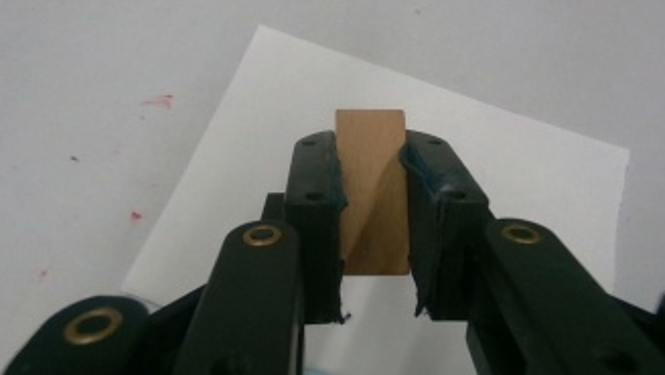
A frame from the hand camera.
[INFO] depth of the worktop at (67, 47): 172 mm
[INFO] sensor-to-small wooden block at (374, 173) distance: 106 mm
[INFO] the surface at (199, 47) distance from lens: 170 mm
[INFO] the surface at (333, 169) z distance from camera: 96 mm
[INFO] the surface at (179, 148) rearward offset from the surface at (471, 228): 75 mm
